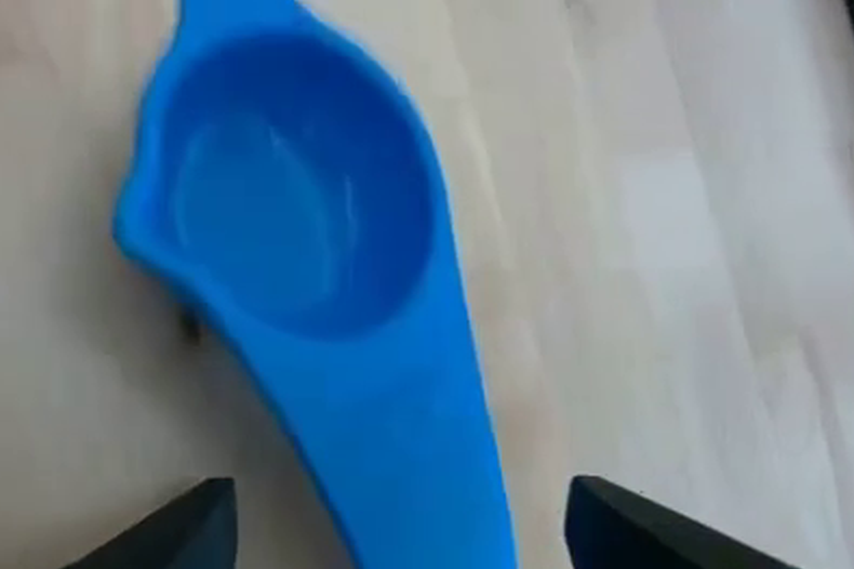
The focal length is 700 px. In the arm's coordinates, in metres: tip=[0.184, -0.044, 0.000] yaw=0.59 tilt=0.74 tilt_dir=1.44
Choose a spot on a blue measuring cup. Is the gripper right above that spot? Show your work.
Blue measuring cup: pixel (282, 206)
Where the gripper would land: (402, 503)
Offset right in the image: about -0.020 m
Offset up in the image: about 0.046 m
Image right, in the arm's axes = (cos(yaw), sin(yaw)) = (cos(0.59), sin(0.59)) = (0.831, 0.556)
Image up, in the arm's axes = (-sin(yaw), cos(yaw)) = (-0.556, 0.831)
Move = offset right * image right + offset up * image up = -0.020 * (0.831, 0.556) + 0.046 * (-0.556, 0.831) = (-0.042, 0.027) m
Target = tip + move = (0.184, -0.044) + (-0.042, 0.027) = (0.142, -0.017) m
Distance to move = sqrt((-0.042)^2 + 0.027^2) = 0.050 m
Lined up (within 0.02 m)? 0.050 >= 0.02, so no
